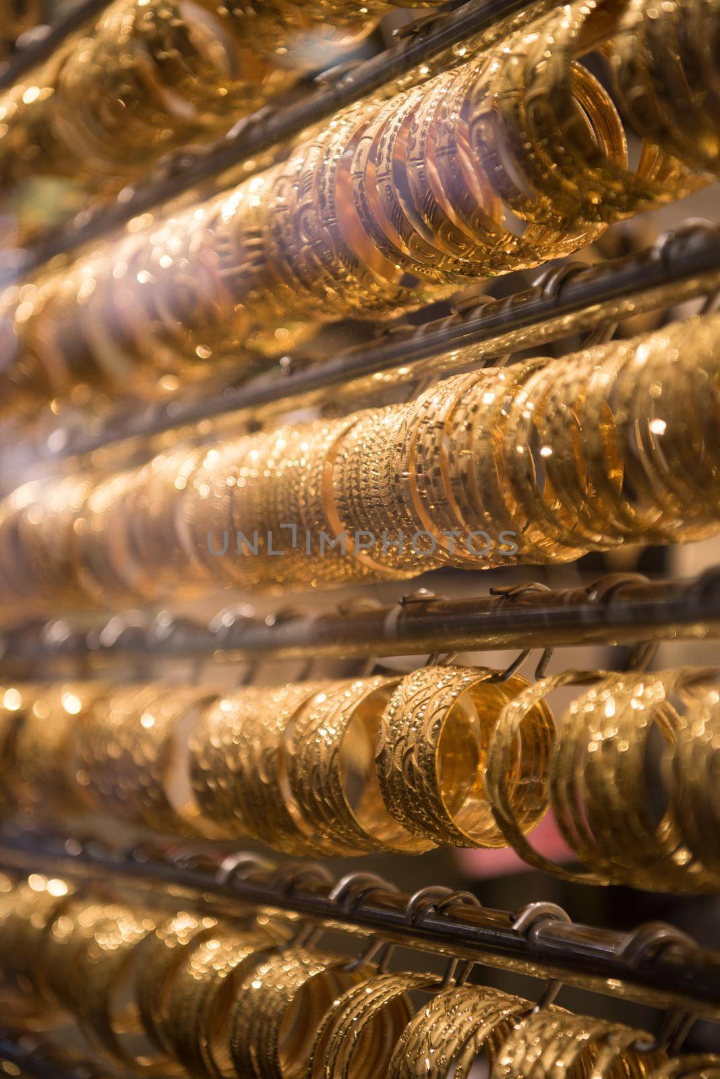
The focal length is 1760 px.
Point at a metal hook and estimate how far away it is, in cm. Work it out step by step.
Location: (639, 955)
Opposite edges: (649, 922), (671, 1052)
Apparent span = sqrt((671 - 649)**2 + (1052 - 922)**2) = 132 px
Real span ~ 4.2 cm
Distance = focal length * real span / apparent span = 1760 * 4.2 / 132 = 56.0 cm
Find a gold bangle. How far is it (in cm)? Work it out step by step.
Location: (458, 755)
Opposite edges: (426, 667), (493, 846)
Apparent span = sqrt((493 - 426)**2 + (846 - 667)**2) = 191 px
Real span ~ 6.5 cm
Distance = focal length * real span / apparent span = 1760 * 6.5 / 191 = 59.9 cm
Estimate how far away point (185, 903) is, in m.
0.765
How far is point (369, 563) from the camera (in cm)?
64.6
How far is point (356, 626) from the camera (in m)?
0.666
